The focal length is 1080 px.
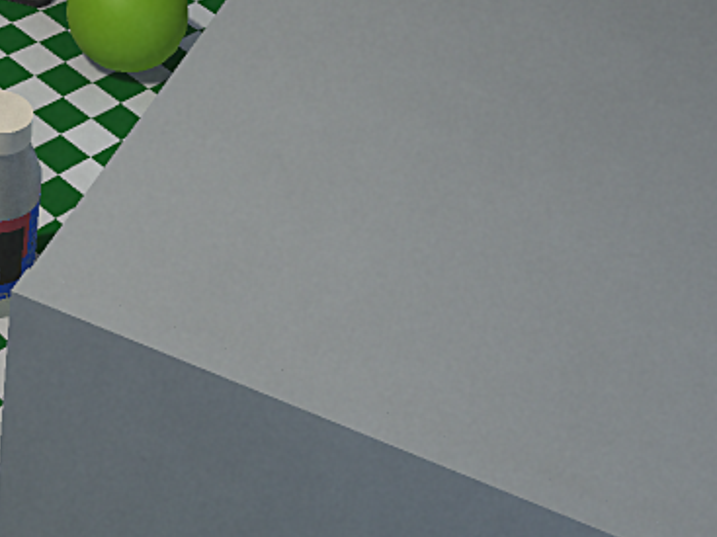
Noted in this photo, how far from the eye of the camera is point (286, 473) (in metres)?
0.264

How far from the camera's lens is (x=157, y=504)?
288 millimetres

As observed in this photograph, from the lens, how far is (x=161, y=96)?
311mm

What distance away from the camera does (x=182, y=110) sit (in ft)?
1.015

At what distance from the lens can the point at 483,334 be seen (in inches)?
11.02
